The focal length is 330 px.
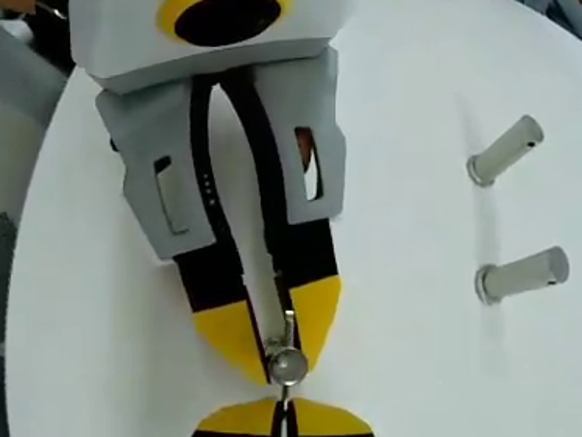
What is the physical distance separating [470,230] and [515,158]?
0.191 ft

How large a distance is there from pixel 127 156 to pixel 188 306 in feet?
0.308

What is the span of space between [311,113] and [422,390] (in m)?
0.157

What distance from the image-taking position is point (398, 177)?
0.204 metres

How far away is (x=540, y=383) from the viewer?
0.543 feet

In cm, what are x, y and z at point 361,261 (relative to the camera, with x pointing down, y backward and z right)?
(2.4, -18.2, 4.0)

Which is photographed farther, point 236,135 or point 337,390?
point 236,135

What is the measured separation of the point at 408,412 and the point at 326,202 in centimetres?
13.1

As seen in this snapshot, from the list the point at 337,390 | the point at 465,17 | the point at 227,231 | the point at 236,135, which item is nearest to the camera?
the point at 227,231

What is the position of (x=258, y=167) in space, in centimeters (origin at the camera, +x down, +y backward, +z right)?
(-1.8, -11.8, -1.2)

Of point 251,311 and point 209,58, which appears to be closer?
point 209,58

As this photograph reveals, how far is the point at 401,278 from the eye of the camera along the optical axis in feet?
0.595

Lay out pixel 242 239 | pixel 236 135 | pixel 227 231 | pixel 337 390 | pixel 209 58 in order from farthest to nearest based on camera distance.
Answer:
pixel 236 135 → pixel 242 239 → pixel 337 390 → pixel 227 231 → pixel 209 58

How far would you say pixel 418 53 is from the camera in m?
0.254

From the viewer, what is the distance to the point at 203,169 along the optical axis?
0.377 ft

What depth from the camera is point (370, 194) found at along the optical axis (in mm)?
198

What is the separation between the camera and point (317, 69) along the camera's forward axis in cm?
10.6

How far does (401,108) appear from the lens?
226 millimetres

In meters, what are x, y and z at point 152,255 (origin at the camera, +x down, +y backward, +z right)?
(0.019, -0.172, -0.077)

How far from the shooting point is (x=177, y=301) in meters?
0.165

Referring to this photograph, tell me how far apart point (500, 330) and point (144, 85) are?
230mm

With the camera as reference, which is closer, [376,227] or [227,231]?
[227,231]

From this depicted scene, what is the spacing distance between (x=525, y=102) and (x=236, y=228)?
0.303 metres
